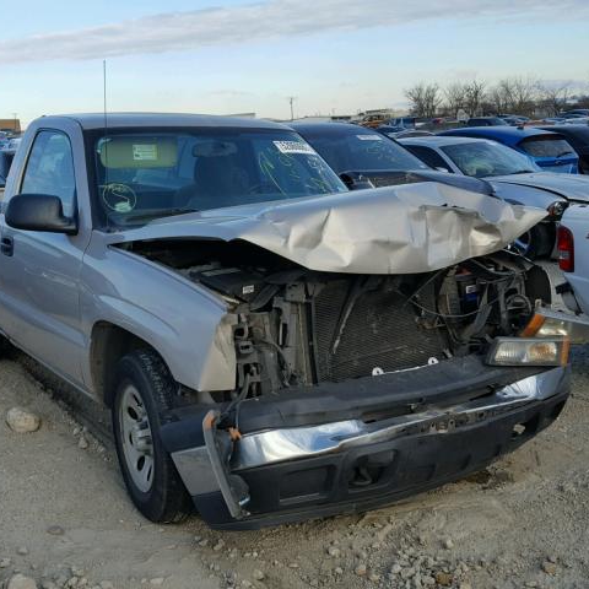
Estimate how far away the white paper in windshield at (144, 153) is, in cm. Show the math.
Edges: (132, 152), (157, 152)
Real span ~ 14.5 cm
Span in pixels = 157 - 132 = 25 px
Focal length ~ 860 px
Distance from the camera = focal length * real span / span in pixels = 860 * 14.5 / 25 = 498.8 cm
